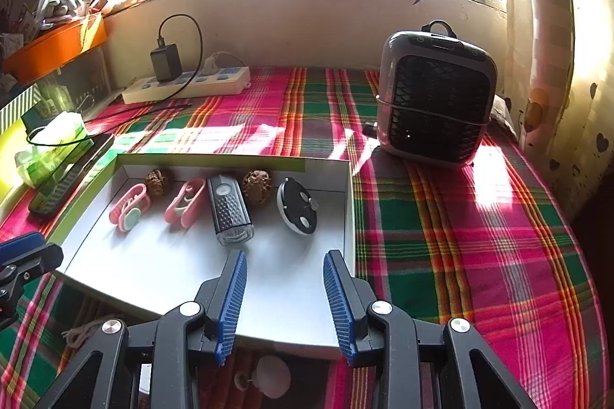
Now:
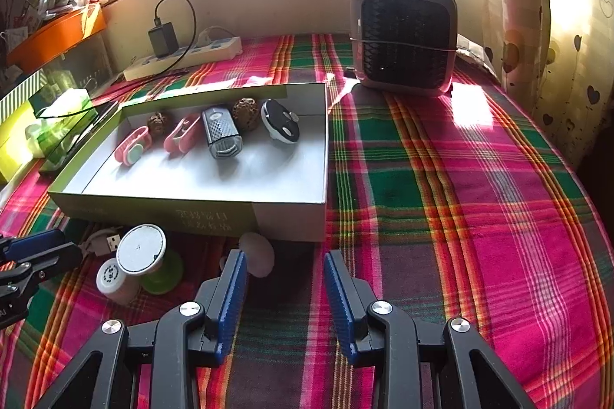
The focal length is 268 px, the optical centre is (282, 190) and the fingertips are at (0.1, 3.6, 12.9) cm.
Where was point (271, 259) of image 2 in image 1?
[287, 381]
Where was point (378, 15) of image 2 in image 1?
[413, 78]
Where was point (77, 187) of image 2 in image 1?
[70, 247]
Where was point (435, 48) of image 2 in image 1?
[469, 122]
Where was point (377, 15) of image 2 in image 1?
[411, 78]
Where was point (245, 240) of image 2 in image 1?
[262, 366]
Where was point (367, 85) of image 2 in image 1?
[388, 151]
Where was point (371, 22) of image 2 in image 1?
[404, 85]
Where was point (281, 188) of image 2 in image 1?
[298, 295]
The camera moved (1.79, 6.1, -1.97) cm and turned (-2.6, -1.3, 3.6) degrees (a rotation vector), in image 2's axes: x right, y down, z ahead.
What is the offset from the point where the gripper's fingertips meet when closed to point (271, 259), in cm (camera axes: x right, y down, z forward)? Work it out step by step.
Same point in image 1: (287, 381)
Lens distortion: too large to triangulate
Depth ~ 14.1 cm
Right of the camera = (x - centre x) * depth / focal length = (271 - 282) * 14.1 / 268 = -0.6 cm
Down from the camera = (y - centre y) * depth / focal length = (259 - 190) * 14.1 / 268 = 3.6 cm
From the fingertips = (right, down, depth) - fingertips = (-0.6, 3.6, 14.1) - (0.1, 3.6, 12.9) = (-0.7, 0.0, 1.2) cm
Between the fingers? maybe
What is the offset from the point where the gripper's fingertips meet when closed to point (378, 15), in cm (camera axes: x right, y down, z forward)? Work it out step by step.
Same point in image 1: (413, 78)
Lens distortion: too large to triangulate
Depth ~ 21.5 cm
Right of the camera ~ 9.7 cm
Down from the camera ~ -17.7 cm
From the fingertips = (right, down, depth) - fingertips = (9.7, -17.7, 21.5) - (0.1, 3.6, 12.9) = (9.6, -21.3, 8.6) cm
Between the fingers? no
